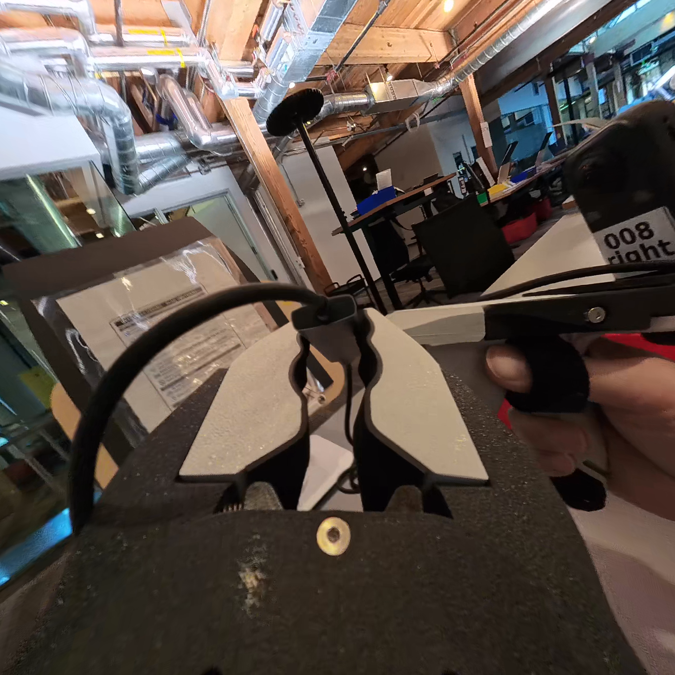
| farther one between the hub at (325, 310) and the surface at (8, 373) | The surface at (8, 373) |
| camera-to-surface at (1, 550) distance | 8.6 feet |
| nearer the camera, the surface at (347, 287) or the surface at (496, 33) | The surface at (347, 287) |
| measured depth of the surface at (252, 53) | 8.7 feet |
| the surface at (501, 66) distance to camera | 15.9 feet |
| depth to the surface at (259, 376) | 0.3 feet |
| the surface at (252, 53) ↔ the hub at (325, 310) distance | 12.3 feet |
| Euclidean distance the surface at (501, 66) to the surface at (8, 373) | 32.0 feet |
